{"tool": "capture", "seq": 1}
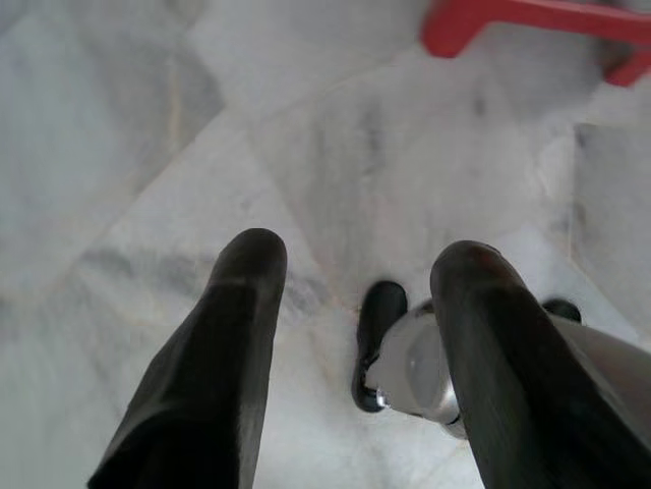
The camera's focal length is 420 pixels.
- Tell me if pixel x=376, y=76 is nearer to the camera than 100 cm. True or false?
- true
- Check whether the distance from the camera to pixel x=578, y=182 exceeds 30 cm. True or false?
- true
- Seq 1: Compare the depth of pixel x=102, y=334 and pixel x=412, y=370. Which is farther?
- I'd go with pixel x=102, y=334.
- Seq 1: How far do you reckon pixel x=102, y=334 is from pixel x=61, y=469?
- approx 22.5 cm
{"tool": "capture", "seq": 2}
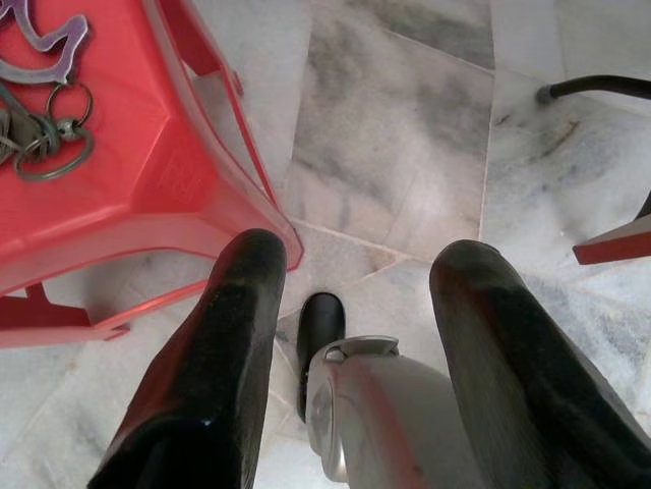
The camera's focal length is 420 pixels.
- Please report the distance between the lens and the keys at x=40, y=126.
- Roughly 18.7 cm from the viewpoint.
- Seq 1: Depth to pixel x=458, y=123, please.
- 64.3 cm.
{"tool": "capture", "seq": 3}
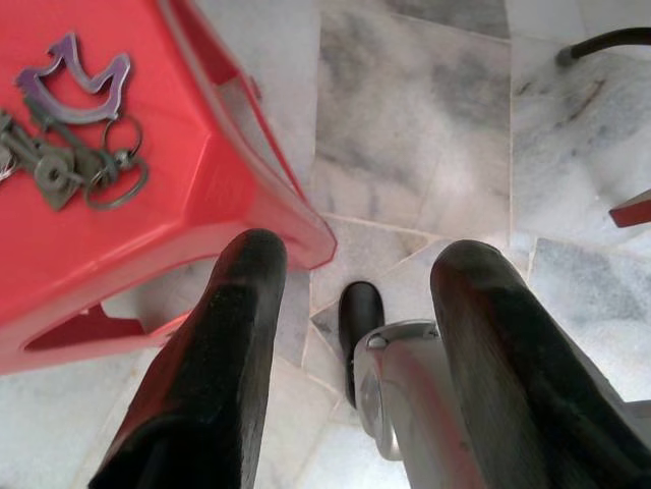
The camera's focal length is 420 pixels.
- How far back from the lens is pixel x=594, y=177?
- Maybe 66.7 cm.
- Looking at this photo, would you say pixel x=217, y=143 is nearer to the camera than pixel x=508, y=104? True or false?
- true
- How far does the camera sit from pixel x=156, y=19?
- Pixel x=156, y=19 sits about 21.9 cm away.
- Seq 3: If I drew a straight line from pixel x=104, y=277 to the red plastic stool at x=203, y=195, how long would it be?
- roughly 7.0 cm
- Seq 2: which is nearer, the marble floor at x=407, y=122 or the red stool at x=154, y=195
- The red stool sits closer.
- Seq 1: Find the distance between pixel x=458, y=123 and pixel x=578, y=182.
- I'd say 21.2 cm.
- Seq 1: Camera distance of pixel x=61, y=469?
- 65.7 cm or so.
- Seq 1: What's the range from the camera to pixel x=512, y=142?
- 64.5 cm or so.
